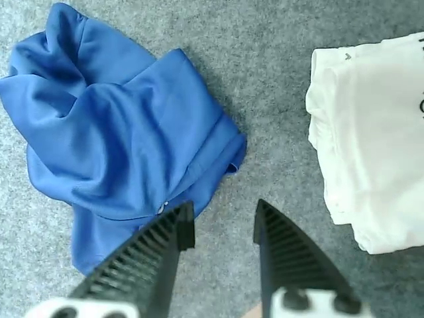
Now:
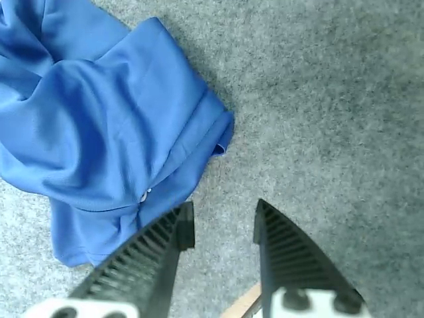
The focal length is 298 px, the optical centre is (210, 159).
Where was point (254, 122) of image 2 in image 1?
[265, 144]
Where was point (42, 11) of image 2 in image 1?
[79, 40]
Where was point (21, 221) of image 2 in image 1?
[43, 229]
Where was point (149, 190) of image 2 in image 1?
[166, 203]
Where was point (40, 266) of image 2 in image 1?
[57, 273]
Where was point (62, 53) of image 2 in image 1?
[95, 77]
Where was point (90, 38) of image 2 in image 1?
[120, 64]
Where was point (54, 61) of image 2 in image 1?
[87, 84]
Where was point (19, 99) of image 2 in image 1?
[57, 116]
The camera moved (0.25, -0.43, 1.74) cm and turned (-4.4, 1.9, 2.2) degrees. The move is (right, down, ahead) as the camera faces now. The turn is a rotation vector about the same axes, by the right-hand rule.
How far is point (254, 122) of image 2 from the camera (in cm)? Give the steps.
In image 1: (265, 144)
Lens distortion: small
Corrected for the turn = (265, 144) rotated by (4.4, -1.9, -2.2) degrees = (254, 119)
Disparity in y = 119 − 122 = -3 px, too small to triangulate
Depth by eye ≈ 22.8 cm
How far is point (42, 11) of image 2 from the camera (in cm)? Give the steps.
In image 1: (79, 40)
Lens distortion: small
Corrected for the turn = (79, 40) rotated by (4.4, -1.9, -2.2) degrees = (57, 16)
Disparity in x = 57 − 42 = 15 px
Pixels from centre = 57 − 210 = -153 px
Depth = (focal length × move right − pixels from centre × move ahead) / disparity = (298 × 0.25 − (-153) × 1.74) / 15 = (74.5 − (-266.22)) / 15 = 340.72 / 15 = 22.7 cm
